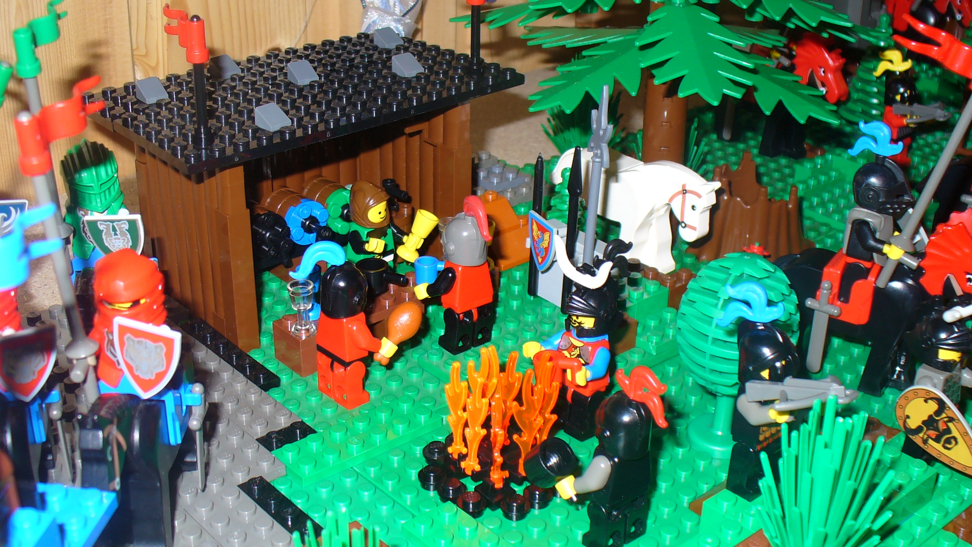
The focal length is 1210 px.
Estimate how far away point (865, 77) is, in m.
0.54
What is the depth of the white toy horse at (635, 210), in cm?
40.4
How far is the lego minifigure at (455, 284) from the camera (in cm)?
37.3
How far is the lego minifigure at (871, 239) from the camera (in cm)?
35.2
